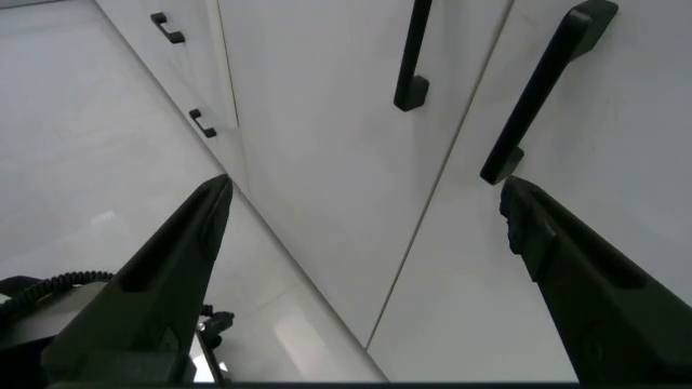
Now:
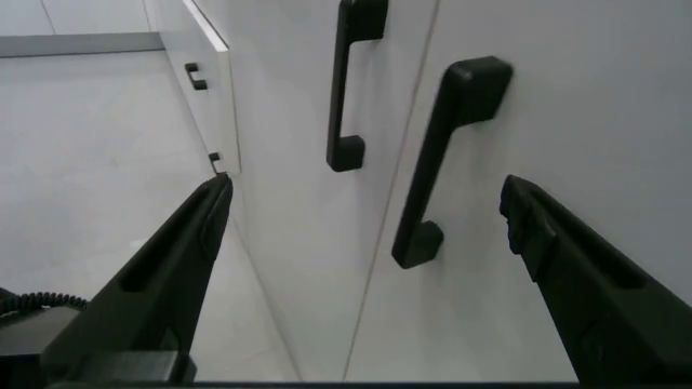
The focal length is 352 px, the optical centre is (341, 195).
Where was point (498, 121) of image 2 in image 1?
[595, 54]
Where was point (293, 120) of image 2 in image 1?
[323, 66]
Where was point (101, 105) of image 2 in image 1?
[33, 70]
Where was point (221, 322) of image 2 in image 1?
[234, 274]
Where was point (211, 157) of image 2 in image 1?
[192, 114]
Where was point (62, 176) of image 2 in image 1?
[17, 156]
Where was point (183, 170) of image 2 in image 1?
[153, 132]
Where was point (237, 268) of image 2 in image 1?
[236, 222]
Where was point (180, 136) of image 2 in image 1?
[138, 96]
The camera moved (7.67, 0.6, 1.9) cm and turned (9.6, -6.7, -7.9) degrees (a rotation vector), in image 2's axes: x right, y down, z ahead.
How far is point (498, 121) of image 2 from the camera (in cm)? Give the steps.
In image 1: (595, 54)
Lens distortion: small
Without the rotation = (595, 54) rotated by (-9.6, 6.7, 7.9) degrees = (664, 148)
Shift in x = 664 − 498 = 166 px
Pixels from centre = 664 − 341 = 323 px
Depth = (focal length × move right − pixels from centre × move ahead) ÷ shift = (352 × 7.67 − 323 × 1.9) ÷ 166 = (2699.84 − 613.7) ÷ 166 = 2086.14 ÷ 166 = 12.6 cm
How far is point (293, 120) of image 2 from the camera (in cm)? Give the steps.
In image 1: (323, 66)
Lens distortion: small
Without the rotation = (323, 66) rotated by (-9.6, 6.7, 7.9) degrees = (377, 131)
Shift in x = 377 − 293 = 84 px
Pixels from centre = 377 − 341 = 36 px
Depth = (focal length × move right − pixels from centre × move ahead) ÷ shift = (352 × 7.67 − 36 × 1.9) ÷ 84 = (2699.84 − 68.4) ÷ 84 = 2631.44 ÷ 84 = 31.3 cm
